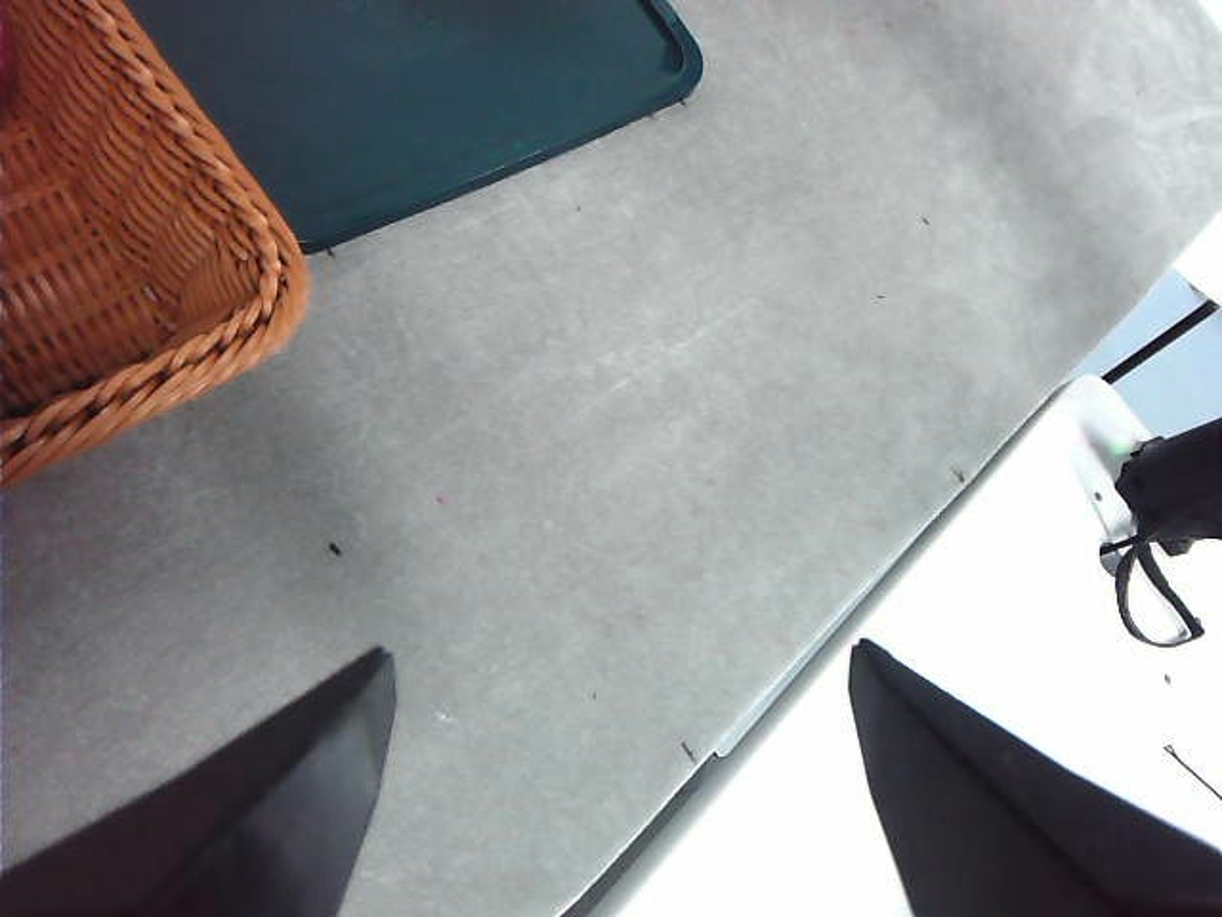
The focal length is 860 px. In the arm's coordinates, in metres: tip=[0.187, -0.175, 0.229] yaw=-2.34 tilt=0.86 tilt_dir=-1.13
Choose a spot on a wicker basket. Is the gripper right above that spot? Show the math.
Wicker basket: at (134, 268)
Spot straight below the gripper: (402, 784)
Error right in the picture ≈ -0.113 m
Error up in the picture ≈ 0.166 m
Picture right, in the arm's axes = (cos(yaw), sin(yaw)) = (cos(-2.34), sin(-2.34)) = (-0.696, -0.718)
Picture up, in the arm's axes = (-sin(yaw), cos(yaw)) = (0.718, -0.696)
Move = error right × picture right + error up × picture up = -0.113 × (-0.696, -0.718) + 0.166 × (0.718, -0.696) = (0.198, -0.034) m
Target = tip + move = (0.187, -0.175) + (0.198, -0.034) = (0.385, -0.209) m
Length of the move = √(0.198² + (-0.034)²) = 0.201 m
Lined up (within 0.02 m)? 0.201 ≥ 0.02, so no
